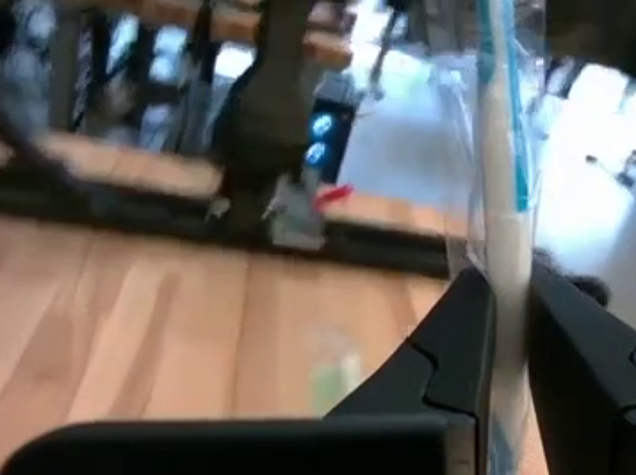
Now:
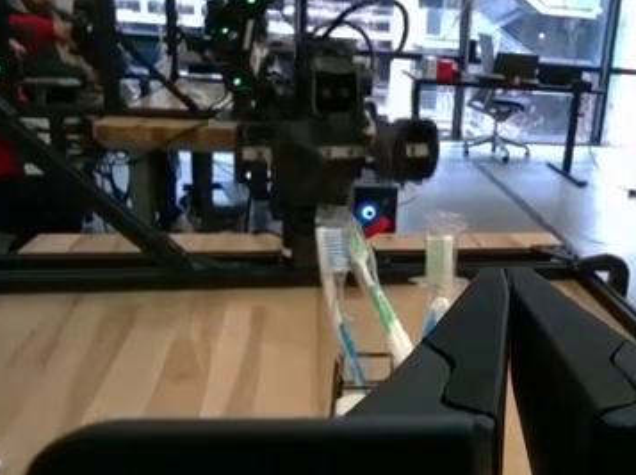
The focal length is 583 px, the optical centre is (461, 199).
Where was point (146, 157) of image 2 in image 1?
[75, 16]
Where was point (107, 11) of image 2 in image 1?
out of view
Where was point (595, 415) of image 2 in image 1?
on the gripper
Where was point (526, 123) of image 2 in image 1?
hidden
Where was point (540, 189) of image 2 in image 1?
hidden
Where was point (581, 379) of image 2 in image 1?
on the gripper
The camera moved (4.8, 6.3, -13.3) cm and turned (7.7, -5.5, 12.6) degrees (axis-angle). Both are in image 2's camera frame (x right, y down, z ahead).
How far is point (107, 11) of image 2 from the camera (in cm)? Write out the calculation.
Same point in image 1: out of view, so can't triangulate
Depth ≈ 180.4 cm
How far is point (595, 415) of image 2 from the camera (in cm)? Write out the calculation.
Same point in image 1: it moves with the camera, so can't triangulate
Depth ≈ 6.2 cm
